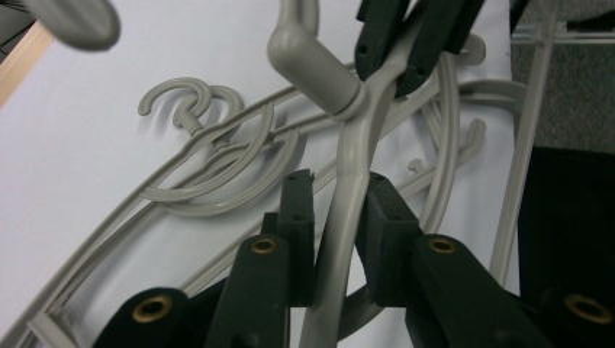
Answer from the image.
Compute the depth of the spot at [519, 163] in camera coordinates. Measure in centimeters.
20.9

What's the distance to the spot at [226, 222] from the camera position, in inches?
9.2

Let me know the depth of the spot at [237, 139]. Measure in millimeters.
267

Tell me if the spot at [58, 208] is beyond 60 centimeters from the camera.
No

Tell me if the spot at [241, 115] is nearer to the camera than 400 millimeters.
Yes

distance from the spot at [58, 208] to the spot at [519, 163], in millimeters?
361

